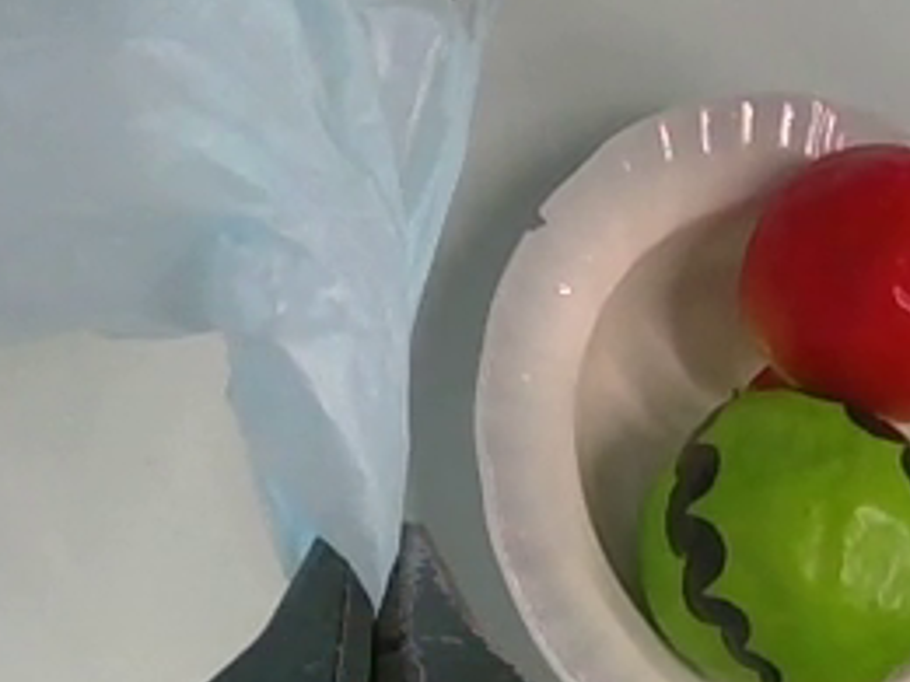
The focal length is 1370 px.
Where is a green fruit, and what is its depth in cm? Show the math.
Position in the image: (803, 540)
Edges: (687, 442), (908, 662)
Size in the image = √((908 − 687)² + (662 − 442)²) = 312 px
True size ≈ 7.6 cm
Distance from the camera = focal length × true size / size in the image = 1370 × 7.6 / 312 = 33.4 cm
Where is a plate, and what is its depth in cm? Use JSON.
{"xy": [614, 334], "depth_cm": 39.4}
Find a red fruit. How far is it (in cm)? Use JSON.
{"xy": [880, 288], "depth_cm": 35.3}
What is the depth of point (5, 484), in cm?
34.9
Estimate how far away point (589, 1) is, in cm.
43.6
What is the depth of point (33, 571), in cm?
34.7
